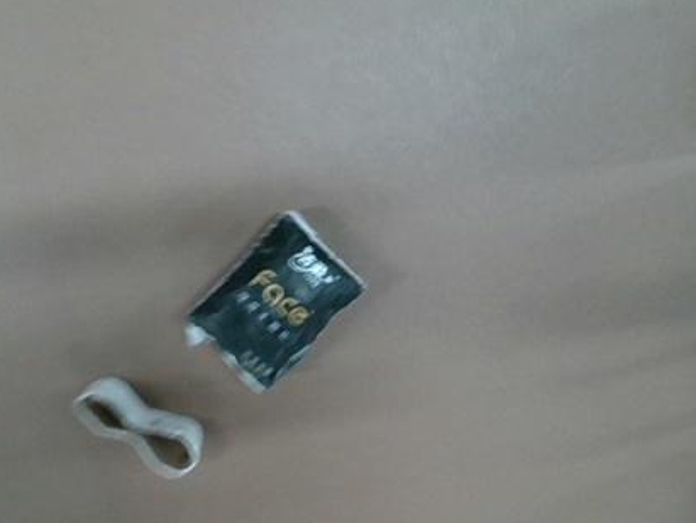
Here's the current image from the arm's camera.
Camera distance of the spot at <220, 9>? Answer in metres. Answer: ~0.318 m
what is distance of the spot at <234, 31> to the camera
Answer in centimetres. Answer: ~32.0 cm
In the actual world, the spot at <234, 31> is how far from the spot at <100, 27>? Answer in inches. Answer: ~2.5 in
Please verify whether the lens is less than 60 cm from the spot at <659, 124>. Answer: yes
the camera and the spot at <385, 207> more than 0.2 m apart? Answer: yes
